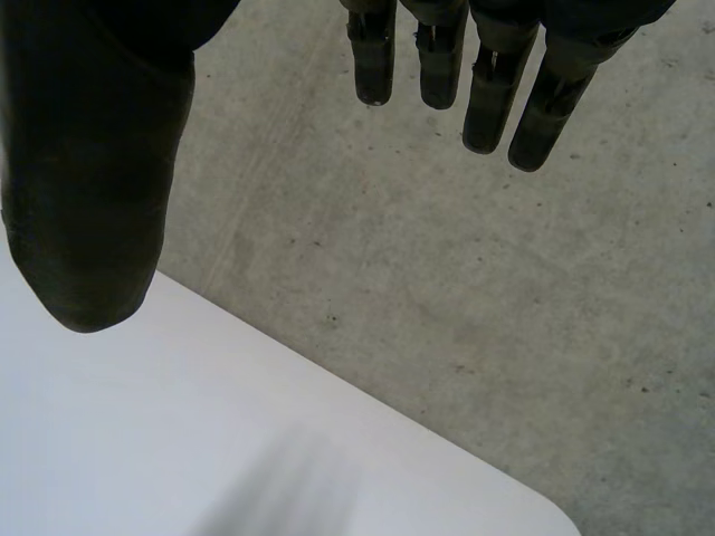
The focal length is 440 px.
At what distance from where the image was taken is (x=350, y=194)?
2.158 ft

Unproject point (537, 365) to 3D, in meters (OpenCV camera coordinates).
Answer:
(0.266, 0.146, 0.632)

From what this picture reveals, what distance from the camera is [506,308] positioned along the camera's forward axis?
632mm

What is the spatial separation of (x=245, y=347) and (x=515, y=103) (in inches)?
19.95

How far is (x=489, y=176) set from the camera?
619mm

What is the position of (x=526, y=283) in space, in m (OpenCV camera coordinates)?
(0.246, 0.026, 0.623)

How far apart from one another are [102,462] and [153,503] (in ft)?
0.167

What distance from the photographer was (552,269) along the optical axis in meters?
0.615

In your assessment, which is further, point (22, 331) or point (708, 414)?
point (708, 414)

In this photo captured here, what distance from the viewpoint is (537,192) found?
1.997 feet

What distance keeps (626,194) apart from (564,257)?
114 mm

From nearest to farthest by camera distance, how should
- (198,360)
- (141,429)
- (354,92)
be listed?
(141,429), (198,360), (354,92)

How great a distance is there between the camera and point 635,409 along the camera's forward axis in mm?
613

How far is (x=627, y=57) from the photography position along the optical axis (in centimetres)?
57.2

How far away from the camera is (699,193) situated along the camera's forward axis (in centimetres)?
57.1

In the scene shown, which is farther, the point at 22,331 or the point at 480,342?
the point at 480,342

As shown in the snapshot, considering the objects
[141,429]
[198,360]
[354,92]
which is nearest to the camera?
[141,429]

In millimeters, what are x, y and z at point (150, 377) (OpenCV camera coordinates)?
(-210, 117, 452)

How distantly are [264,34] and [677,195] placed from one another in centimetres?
62.3

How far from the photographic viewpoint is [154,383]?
0.447 metres

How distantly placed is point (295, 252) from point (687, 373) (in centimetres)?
57.8

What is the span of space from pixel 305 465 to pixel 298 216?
0.363 metres

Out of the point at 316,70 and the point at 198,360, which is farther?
the point at 316,70
